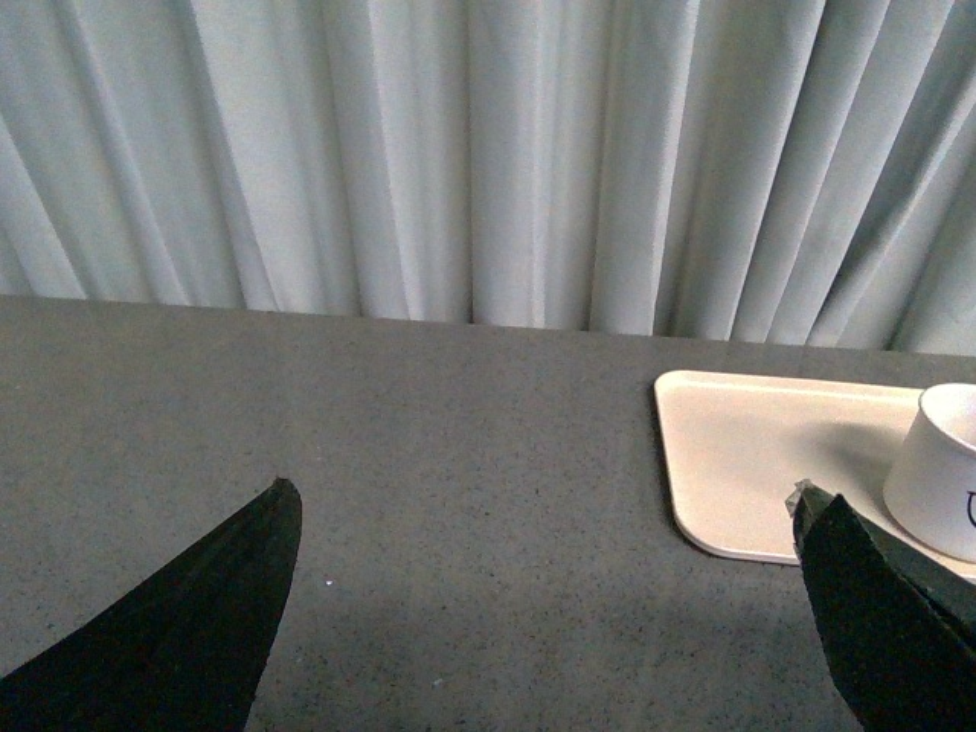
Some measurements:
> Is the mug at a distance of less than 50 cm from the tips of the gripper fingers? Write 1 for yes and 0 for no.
1
